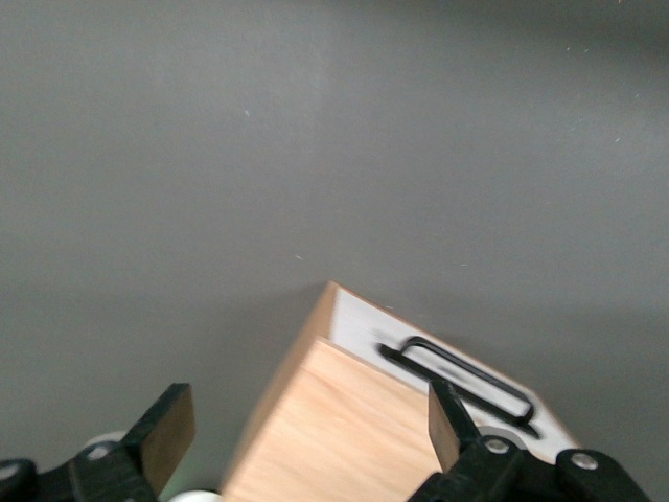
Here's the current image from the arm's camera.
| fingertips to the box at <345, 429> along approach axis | 21 centimetres |
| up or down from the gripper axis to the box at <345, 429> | down |
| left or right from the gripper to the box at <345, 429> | right |
